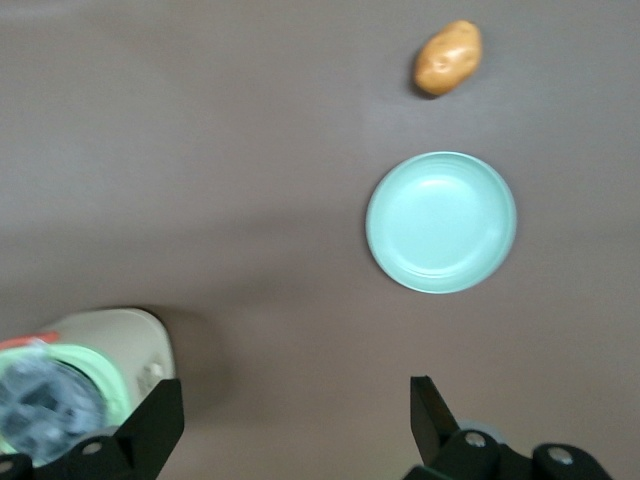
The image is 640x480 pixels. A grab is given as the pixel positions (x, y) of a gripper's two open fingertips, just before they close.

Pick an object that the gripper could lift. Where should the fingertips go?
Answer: [[424, 36], [467, 88]]

